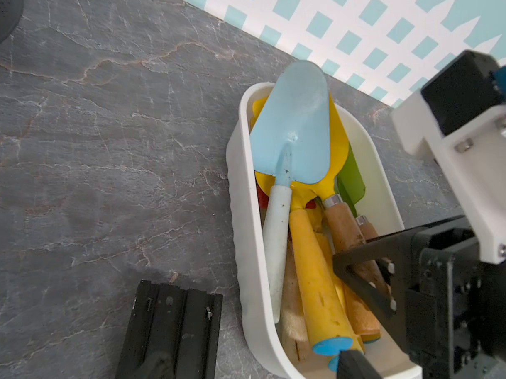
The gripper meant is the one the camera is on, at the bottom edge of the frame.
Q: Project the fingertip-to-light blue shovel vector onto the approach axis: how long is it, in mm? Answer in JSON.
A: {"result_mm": 190}
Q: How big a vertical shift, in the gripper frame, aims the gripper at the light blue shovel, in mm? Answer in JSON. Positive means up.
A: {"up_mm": 32}
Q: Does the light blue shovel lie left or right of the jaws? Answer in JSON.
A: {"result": "right"}
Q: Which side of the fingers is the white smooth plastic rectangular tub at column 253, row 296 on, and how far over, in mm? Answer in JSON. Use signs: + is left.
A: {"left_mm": -2}
